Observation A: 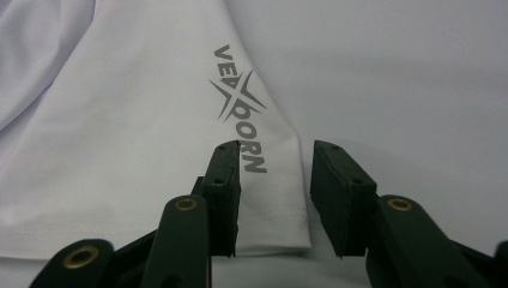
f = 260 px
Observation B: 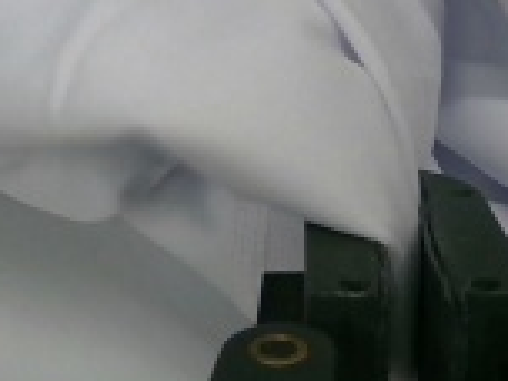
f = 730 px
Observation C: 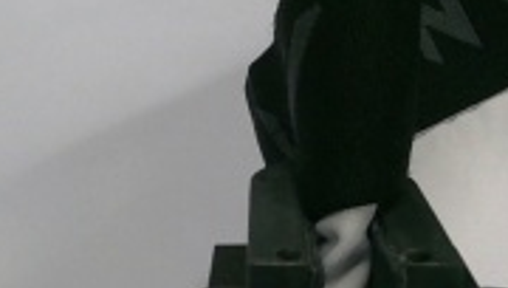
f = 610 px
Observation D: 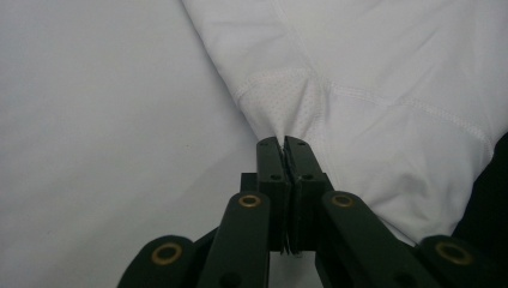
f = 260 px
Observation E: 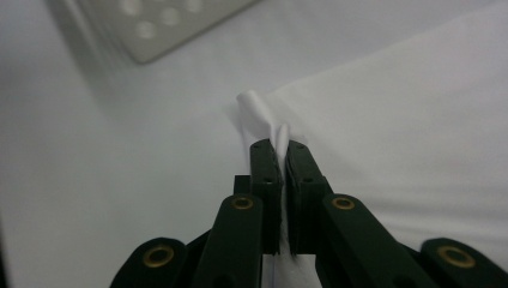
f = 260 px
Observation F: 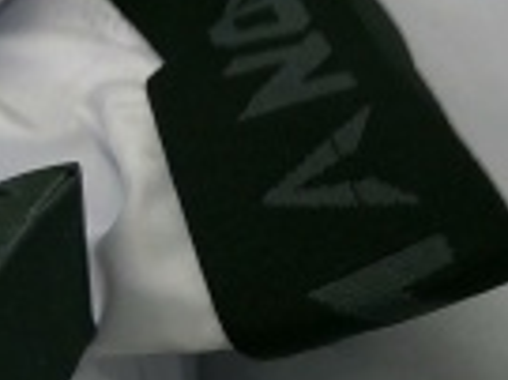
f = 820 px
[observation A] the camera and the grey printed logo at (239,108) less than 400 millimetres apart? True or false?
true
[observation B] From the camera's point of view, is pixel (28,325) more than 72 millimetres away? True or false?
true
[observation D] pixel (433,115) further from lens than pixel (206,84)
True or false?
false
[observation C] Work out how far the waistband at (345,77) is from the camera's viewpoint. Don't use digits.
eighty-seven millimetres
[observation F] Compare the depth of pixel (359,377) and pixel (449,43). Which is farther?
pixel (449,43)
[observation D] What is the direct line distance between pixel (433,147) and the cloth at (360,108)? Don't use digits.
thirty-five millimetres
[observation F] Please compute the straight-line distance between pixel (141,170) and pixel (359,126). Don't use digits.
thirty millimetres
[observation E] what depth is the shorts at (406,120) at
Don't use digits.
one hundred twenty-five millimetres
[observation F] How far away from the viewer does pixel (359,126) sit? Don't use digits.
ninety-eight millimetres
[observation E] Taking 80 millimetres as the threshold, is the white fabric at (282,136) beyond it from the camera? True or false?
true
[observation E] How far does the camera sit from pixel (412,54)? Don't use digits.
one hundred thirty-nine millimetres
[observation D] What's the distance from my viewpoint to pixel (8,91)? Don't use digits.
one hundred thirty-nine millimetres
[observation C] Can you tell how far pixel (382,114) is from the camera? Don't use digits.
eighty-nine millimetres
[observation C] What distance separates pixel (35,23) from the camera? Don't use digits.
two hundred thirty-seven millimetres
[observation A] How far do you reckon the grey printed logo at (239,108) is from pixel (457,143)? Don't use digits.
one hundred seven millimetres
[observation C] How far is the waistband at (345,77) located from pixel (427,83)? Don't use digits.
forty-four millimetres
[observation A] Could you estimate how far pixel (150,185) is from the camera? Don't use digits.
one hundred forty millimetres
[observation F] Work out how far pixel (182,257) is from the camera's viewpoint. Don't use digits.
one hundred three millimetres
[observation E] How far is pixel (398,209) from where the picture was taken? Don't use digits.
one hundred ten millimetres
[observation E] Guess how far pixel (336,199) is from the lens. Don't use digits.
seventy-one millimetres
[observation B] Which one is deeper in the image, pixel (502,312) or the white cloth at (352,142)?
the white cloth at (352,142)
